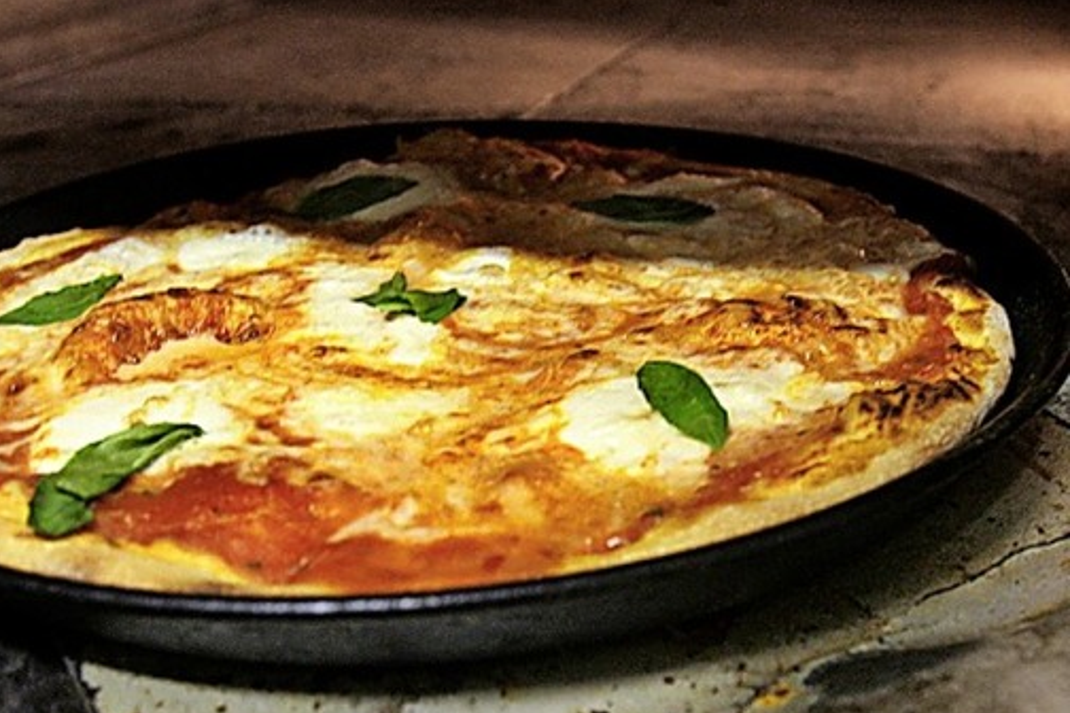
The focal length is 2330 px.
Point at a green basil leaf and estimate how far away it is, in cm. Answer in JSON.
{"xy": [98, 474], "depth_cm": 55.2}
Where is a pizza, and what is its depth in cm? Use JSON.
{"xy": [429, 374], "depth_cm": 60.6}
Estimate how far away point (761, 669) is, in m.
0.54
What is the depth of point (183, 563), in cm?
52.8
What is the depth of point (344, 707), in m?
0.54
